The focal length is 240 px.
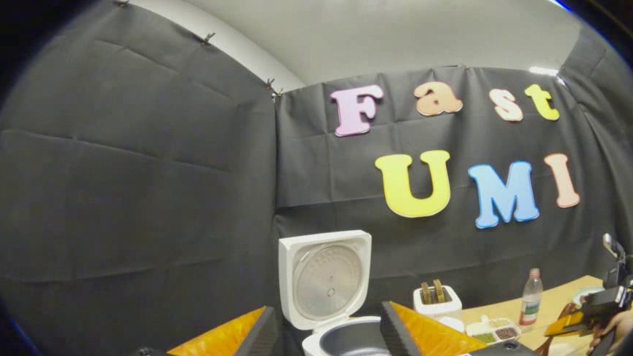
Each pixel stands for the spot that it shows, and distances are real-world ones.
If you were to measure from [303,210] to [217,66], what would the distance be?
38.52 inches

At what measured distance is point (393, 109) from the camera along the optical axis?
3.758 feet

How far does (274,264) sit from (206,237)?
1.447ft

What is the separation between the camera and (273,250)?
1.120 m

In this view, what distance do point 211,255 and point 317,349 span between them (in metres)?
0.584

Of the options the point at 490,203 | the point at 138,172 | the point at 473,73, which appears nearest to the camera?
the point at 138,172

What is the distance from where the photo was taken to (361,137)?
3.812 feet

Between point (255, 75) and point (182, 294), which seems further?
point (255, 75)

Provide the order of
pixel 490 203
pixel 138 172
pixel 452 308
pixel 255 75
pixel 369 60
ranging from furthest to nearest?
pixel 369 60
pixel 255 75
pixel 490 203
pixel 138 172
pixel 452 308

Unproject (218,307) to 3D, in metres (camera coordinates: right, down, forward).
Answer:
(-0.393, 0.560, 0.716)

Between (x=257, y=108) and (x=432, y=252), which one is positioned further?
(x=257, y=108)

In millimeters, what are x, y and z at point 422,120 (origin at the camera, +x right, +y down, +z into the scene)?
(526, -344, 1056)

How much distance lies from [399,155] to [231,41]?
2228 mm

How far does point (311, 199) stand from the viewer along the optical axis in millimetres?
1143

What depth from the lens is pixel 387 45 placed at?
228.0 centimetres

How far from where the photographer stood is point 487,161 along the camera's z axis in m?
0.866

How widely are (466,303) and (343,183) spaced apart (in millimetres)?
878

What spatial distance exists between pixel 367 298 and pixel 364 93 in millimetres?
1220

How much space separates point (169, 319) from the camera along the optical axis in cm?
51.6

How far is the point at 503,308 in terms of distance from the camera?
0.533 meters

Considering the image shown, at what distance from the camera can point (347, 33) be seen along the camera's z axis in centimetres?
217.4

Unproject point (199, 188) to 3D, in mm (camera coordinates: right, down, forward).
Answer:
(-457, 33, 828)

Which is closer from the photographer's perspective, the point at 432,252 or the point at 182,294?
the point at 182,294
